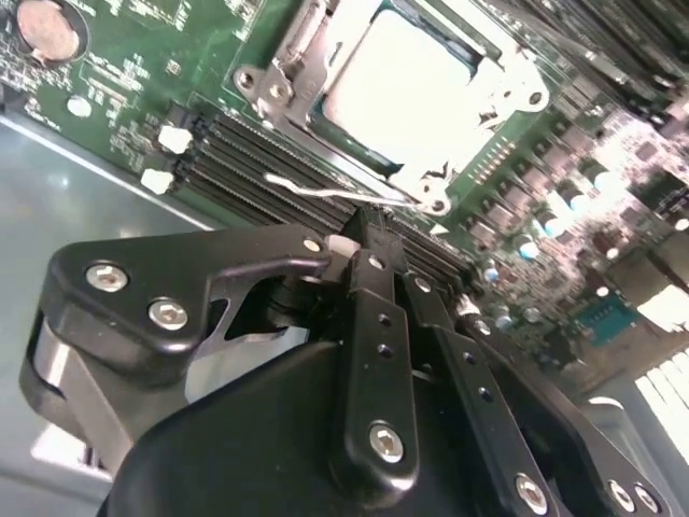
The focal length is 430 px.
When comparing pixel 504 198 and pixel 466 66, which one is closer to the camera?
pixel 466 66

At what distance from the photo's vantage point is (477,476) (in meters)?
0.07

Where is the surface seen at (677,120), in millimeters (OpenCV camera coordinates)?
(116, -47, 146)

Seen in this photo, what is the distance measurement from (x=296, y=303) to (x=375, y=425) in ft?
0.16

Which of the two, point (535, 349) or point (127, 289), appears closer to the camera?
point (127, 289)

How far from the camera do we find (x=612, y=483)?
0.08 m

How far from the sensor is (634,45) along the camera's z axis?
14.7cm

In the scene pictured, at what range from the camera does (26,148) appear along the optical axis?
16.4cm

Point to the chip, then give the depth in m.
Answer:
(404, 81), 0.152 m

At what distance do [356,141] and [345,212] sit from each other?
33mm

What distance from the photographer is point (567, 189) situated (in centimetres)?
18.1

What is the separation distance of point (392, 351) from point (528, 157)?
12.7 centimetres

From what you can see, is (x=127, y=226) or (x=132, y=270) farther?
(x=127, y=226)

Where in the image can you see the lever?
[323,193]

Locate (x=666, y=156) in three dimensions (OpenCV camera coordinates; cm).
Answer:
(13.2, -4.1, 17.2)

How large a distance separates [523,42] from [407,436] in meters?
0.14

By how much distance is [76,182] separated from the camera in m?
0.17

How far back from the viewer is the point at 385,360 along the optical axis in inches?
3.15

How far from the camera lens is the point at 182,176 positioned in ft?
0.57

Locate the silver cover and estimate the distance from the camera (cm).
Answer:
(282,60), 15.2 cm
